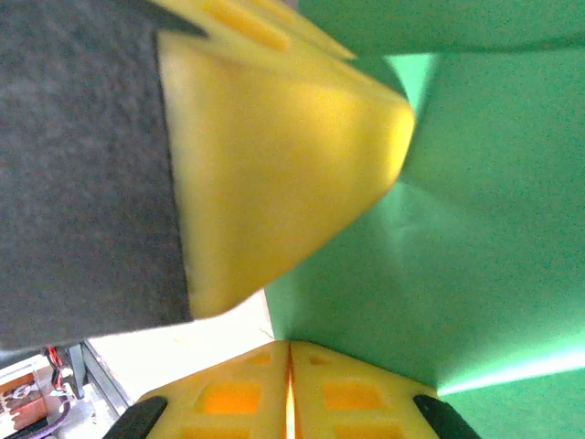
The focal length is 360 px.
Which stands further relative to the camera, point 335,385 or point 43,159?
point 335,385

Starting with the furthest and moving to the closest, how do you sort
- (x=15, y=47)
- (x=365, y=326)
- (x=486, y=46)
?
(x=365, y=326) > (x=486, y=46) > (x=15, y=47)

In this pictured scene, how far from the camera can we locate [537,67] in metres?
0.046

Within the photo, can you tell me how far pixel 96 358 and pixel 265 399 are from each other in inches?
10.28

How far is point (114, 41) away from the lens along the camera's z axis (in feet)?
0.090

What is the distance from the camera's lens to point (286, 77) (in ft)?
0.108

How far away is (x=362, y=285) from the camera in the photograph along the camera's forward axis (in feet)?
0.244

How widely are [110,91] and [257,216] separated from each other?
0.018 metres

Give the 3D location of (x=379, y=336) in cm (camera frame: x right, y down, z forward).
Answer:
(1.8, 2.3, 7.4)

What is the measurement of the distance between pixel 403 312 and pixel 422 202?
0.022 meters

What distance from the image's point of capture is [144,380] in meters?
0.198

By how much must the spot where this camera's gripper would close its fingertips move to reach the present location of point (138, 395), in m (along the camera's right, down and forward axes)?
(-0.093, 0.068, 0.120)

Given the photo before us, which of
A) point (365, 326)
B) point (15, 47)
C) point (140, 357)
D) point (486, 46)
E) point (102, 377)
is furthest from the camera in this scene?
point (102, 377)

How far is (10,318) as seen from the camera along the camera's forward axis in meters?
0.046

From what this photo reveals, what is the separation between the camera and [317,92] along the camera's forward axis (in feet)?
0.118

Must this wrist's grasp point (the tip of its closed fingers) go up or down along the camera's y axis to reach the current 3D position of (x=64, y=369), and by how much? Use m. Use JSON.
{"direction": "down", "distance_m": 0.096}

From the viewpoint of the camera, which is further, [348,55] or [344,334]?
[344,334]

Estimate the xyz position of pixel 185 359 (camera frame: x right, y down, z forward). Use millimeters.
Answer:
(-45, 57, 150)

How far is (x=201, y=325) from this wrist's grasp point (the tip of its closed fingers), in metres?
0.052

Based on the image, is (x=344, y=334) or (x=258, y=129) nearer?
(x=258, y=129)

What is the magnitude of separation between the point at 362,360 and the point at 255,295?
0.123 feet

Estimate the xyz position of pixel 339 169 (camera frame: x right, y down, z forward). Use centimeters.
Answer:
(0.6, -0.7, 4.6)

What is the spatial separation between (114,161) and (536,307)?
0.194 ft

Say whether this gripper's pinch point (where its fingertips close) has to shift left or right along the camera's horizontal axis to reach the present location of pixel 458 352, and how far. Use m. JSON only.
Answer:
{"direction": "right", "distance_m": 0.029}

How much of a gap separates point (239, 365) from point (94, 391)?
300mm

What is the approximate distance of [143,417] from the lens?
0.058 meters

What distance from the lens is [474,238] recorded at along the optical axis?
5.7cm
